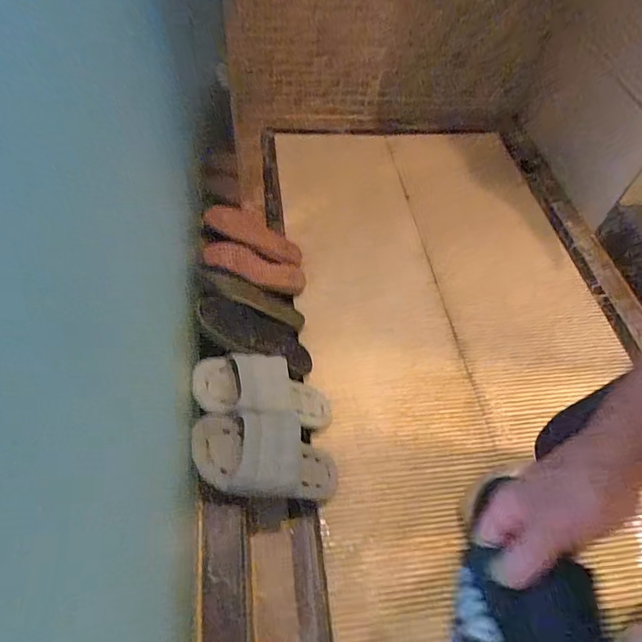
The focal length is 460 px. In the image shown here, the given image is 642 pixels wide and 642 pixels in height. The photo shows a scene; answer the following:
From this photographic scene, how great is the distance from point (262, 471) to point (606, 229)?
3.468 feet

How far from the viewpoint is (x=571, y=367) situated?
0.948 metres

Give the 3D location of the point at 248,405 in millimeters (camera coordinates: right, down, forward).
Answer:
(-107, 125, 676)

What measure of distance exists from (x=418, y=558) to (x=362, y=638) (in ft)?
0.451

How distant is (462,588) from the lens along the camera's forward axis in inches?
13.83

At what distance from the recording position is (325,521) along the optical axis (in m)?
0.723

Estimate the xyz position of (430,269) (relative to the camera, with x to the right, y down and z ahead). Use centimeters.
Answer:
(26.3, -12.3, 110.6)

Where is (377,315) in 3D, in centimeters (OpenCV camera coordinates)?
(12.4, -1.1, 100.3)

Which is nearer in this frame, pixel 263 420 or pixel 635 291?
pixel 263 420

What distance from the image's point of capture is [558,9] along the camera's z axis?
0.801 meters

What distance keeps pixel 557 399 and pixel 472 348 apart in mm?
187

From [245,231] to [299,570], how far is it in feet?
2.160

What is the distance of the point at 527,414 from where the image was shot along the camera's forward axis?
2.889ft

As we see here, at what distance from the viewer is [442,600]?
2.189 ft

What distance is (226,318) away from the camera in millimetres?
751

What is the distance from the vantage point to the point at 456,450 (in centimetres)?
82.6

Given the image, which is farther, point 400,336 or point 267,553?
point 400,336

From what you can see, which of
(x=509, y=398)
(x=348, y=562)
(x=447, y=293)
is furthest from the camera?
(x=447, y=293)

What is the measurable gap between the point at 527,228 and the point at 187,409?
3.268ft

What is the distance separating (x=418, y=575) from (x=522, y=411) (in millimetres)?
375

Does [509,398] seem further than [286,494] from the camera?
Yes

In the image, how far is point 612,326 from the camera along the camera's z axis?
39.83 inches

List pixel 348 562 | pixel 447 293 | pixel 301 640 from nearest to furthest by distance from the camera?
1. pixel 301 640
2. pixel 348 562
3. pixel 447 293
